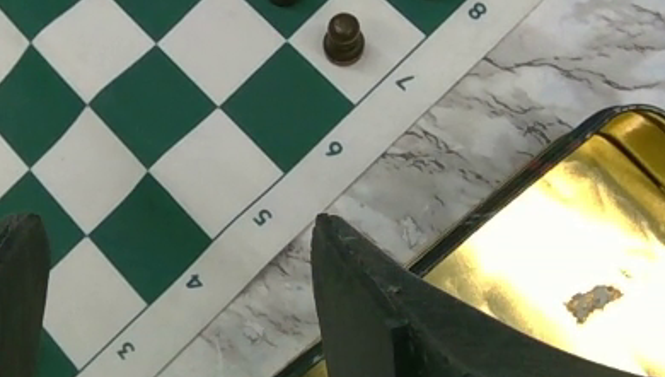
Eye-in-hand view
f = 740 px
<question>Can you tell how far the board at column 38, row 91 is from the camera? Tell me briefly.</question>
<answer>Around 29 centimetres.</answer>
<question>Next, the distance between point column 479, row 190 and the board at column 38, row 91. Tell me briefly.</question>
<answer>About 18 centimetres apart.</answer>
<question>How far is point column 260, row 229 from point column 614, row 74? Tell me briefly.</question>
<answer>They're about 14 centimetres apart.</answer>
<question>depth of point column 260, row 229
Tell me briefly.</question>
<answer>28 centimetres.</answer>
